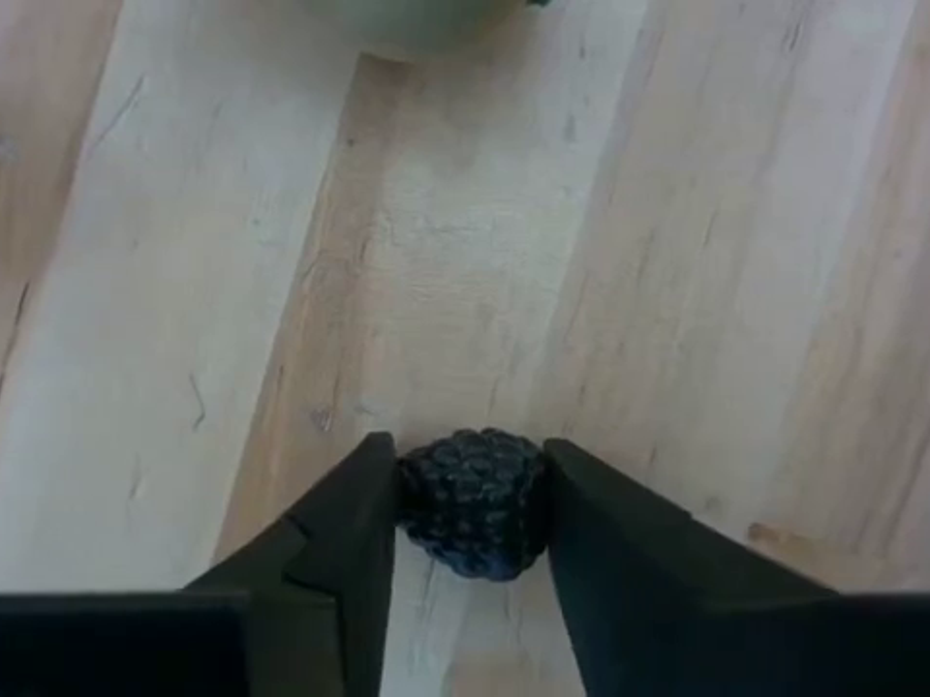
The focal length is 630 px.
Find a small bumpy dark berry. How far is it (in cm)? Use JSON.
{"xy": [473, 502], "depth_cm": 9.3}
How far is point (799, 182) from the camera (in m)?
0.106
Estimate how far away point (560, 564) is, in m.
0.092
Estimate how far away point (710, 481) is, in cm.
10.9
